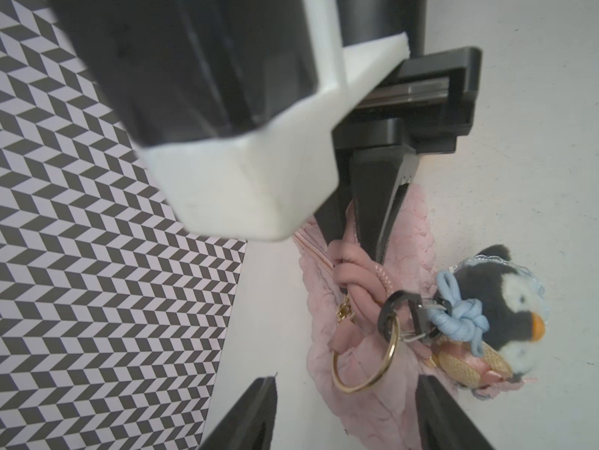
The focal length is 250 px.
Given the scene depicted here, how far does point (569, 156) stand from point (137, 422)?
785 mm

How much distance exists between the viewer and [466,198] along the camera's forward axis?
0.270 metres

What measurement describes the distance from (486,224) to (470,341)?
14.6cm

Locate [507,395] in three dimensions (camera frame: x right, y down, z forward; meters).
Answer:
(0.188, 0.144, 0.208)

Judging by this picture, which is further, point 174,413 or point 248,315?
point 174,413

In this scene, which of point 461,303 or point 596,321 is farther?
point 596,321

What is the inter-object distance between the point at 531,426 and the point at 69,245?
640mm

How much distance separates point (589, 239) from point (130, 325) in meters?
0.673

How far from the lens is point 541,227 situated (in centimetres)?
21.9

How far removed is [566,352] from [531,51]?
28.8cm

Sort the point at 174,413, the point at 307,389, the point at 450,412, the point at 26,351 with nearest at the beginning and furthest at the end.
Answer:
the point at 450,412, the point at 307,389, the point at 26,351, the point at 174,413

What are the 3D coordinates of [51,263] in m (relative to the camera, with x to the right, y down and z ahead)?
(-0.394, 0.058, 0.432)

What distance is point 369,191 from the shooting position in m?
0.116

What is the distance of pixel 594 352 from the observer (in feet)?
0.585

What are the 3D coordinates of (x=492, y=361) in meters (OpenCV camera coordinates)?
(0.131, 0.087, 0.159)

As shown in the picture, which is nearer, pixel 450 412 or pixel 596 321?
pixel 450 412

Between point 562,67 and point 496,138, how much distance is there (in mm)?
81

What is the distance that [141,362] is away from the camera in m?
0.521

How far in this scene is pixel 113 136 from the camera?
470 mm

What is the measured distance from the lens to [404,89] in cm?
9.7

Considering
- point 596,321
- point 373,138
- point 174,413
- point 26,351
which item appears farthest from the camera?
point 174,413

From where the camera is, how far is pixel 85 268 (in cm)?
46.0

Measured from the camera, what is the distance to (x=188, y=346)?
579mm
